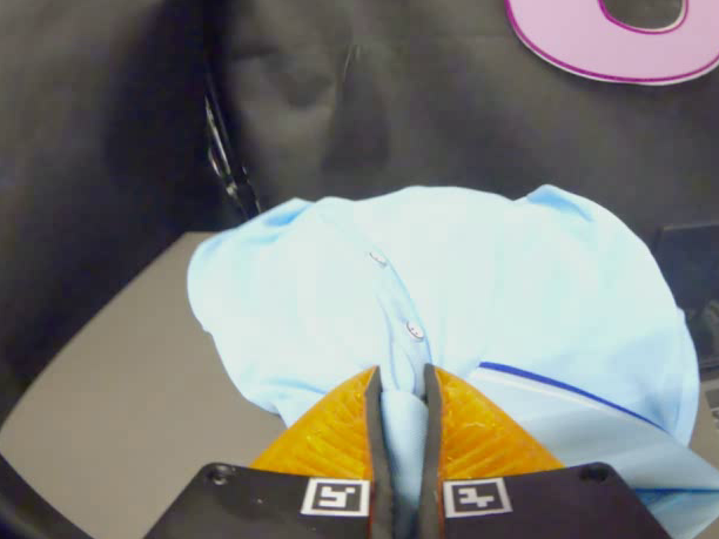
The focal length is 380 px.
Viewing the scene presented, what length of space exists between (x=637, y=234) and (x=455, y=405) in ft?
1.538

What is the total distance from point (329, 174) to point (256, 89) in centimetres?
15.7

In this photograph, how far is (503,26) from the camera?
0.306 m

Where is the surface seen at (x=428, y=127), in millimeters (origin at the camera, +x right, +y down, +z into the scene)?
(79, -194, 424)

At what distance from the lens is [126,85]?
289mm

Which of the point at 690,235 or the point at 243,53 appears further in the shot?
the point at 243,53

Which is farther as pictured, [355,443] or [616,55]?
[616,55]

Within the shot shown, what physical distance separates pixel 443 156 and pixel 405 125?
0.214 ft

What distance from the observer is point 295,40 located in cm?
36.4

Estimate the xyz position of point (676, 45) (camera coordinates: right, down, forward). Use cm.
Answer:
(32.6, -26.6, 23.0)

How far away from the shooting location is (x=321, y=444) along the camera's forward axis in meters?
0.095

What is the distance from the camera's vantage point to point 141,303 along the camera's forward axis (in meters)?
0.304

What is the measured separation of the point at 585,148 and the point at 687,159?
14.1cm

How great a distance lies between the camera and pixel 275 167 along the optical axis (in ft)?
1.559

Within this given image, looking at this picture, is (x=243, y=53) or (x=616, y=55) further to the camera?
(x=243, y=53)

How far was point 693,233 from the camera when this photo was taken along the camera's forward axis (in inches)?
7.98

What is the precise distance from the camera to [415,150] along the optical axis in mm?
452

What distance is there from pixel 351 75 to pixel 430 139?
0.430 feet

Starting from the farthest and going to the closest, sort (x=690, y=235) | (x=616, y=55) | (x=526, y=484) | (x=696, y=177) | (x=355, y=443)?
1. (x=696, y=177)
2. (x=616, y=55)
3. (x=690, y=235)
4. (x=355, y=443)
5. (x=526, y=484)

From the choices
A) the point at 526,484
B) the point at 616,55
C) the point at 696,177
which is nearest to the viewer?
the point at 526,484

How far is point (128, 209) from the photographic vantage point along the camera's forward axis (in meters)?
0.348

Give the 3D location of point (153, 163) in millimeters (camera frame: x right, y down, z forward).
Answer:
(-228, -121, 361)

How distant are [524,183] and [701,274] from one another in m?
0.260
